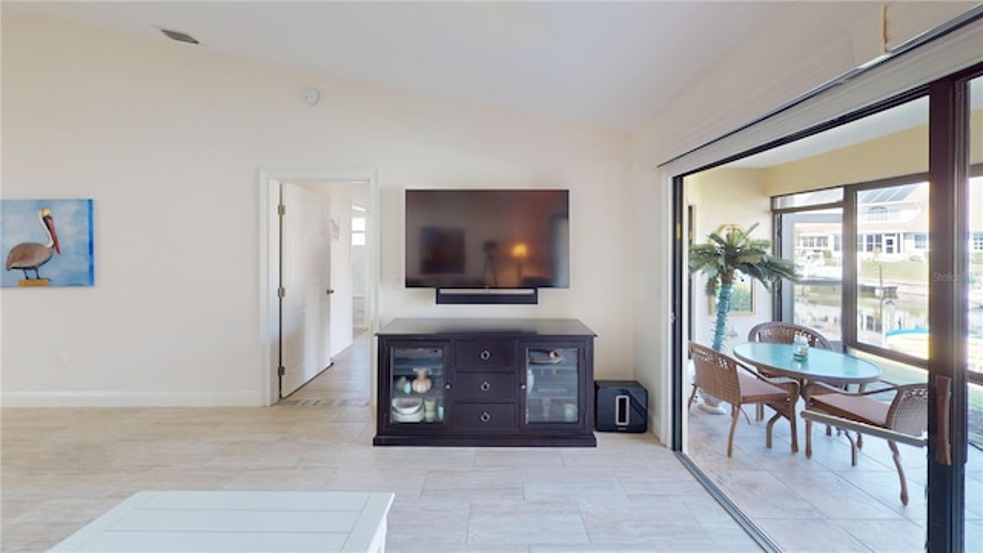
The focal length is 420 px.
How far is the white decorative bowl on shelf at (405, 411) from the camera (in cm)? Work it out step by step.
Opposite edges: (391, 409), (424, 409)
Real size ≈ 23.9 cm
Apparent size = 424 − 391 = 33 px
Depth = focal length × real size ÷ apparent size = 420 × 23.9 ÷ 33 = 304.2 cm
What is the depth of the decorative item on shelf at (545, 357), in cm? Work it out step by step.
Opposite edges: (527, 356), (563, 357)
Real size ≈ 26.3 cm
Apparent size = √((563 − 527)² + (357 − 356)²) = 36 px
Depth = focal length × real size ÷ apparent size = 420 × 26.3 ÷ 36 = 306.8 cm
